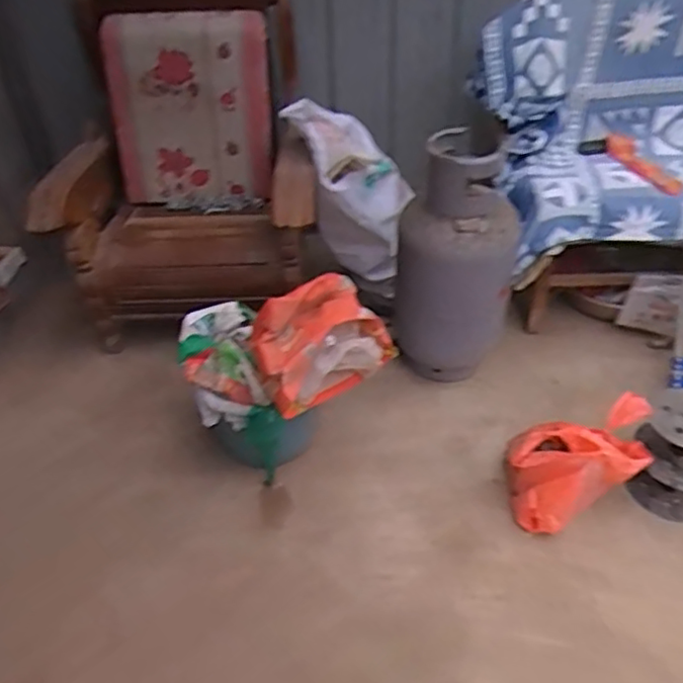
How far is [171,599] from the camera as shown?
1.43m

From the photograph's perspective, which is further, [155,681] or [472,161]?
[472,161]

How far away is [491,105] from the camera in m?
1.93

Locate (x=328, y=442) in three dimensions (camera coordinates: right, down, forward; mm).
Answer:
(-36, 272, 1728)

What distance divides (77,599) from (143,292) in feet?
2.65

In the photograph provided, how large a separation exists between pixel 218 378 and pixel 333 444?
40.2 centimetres

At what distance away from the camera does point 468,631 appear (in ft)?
4.48

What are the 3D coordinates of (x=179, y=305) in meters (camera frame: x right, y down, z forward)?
(-0.464, -0.104, 1.827)

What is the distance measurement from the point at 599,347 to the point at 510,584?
2.938 feet

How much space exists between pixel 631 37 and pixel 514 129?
41.9cm

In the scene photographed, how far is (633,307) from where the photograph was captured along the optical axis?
2019 millimetres

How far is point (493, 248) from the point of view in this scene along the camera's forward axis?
161.3cm

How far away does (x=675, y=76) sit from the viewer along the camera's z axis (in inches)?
77.73

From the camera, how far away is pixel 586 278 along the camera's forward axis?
6.669 ft

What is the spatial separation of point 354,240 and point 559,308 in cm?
73.8

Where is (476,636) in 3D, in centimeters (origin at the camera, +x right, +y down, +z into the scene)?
(28.1, 61.9, 135.8)

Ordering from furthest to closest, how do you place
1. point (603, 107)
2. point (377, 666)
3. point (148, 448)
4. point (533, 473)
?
point (603, 107) → point (148, 448) → point (533, 473) → point (377, 666)

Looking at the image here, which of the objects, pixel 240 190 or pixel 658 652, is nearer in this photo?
pixel 658 652

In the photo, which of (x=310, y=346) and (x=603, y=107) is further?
(x=603, y=107)

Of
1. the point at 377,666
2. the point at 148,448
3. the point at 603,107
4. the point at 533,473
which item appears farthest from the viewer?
the point at 603,107

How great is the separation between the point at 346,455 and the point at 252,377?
0.39 metres

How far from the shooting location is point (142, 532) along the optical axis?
1.54 m

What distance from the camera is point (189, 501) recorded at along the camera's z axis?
5.308 feet
